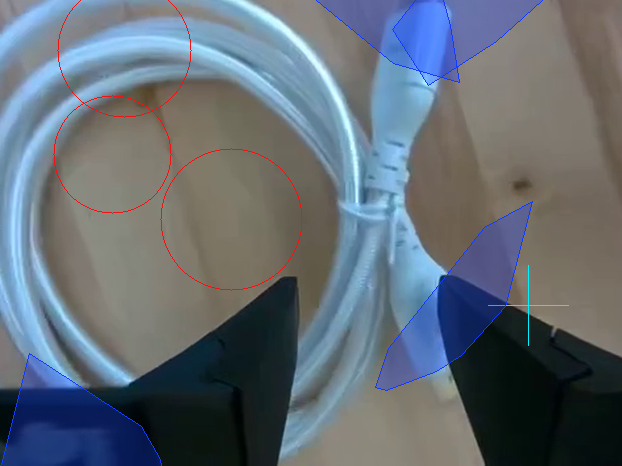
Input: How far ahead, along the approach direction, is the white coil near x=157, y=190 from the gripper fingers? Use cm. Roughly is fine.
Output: 4 cm
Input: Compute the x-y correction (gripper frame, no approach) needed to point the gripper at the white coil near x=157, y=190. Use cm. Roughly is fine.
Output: Left 7 cm, up 2 cm
